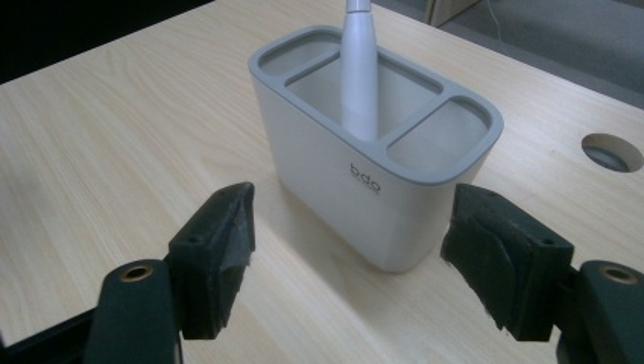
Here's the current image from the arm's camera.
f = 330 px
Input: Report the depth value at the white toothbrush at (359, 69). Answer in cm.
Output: 19.9
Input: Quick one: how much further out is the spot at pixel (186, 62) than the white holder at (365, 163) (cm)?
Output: 24.3
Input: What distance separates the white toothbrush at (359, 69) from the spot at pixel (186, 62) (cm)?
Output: 28.8
